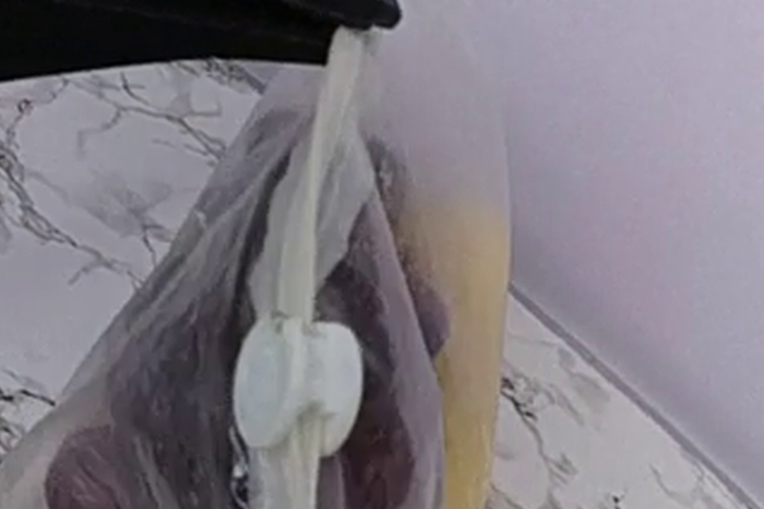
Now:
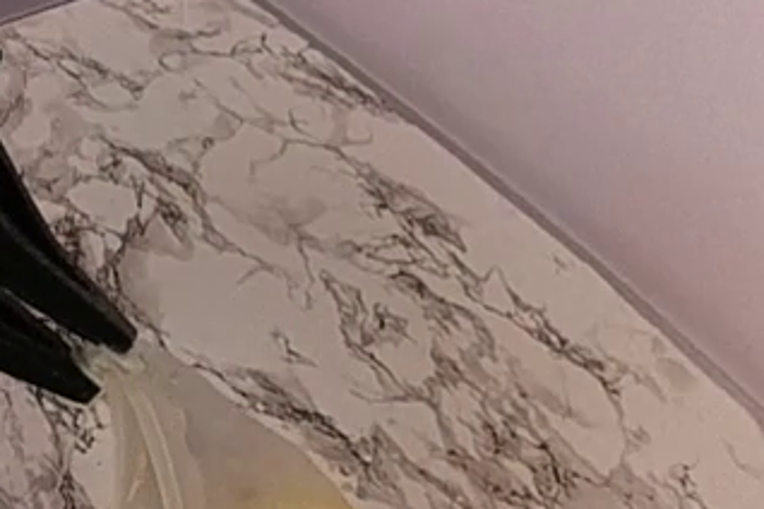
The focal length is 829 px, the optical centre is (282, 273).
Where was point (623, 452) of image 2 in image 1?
[549, 486]
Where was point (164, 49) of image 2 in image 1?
out of view
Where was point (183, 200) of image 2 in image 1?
out of view
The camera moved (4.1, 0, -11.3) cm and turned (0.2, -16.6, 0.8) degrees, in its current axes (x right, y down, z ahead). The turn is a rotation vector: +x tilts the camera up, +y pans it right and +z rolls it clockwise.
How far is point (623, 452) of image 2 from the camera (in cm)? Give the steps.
Match in image 1: (549, 486)
Lens distortion: too large to triangulate
Depth ~ 45.0 cm
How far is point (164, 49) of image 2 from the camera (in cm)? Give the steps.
Match in image 1: out of view, so can't triangulate
Depth ~ 68.9 cm
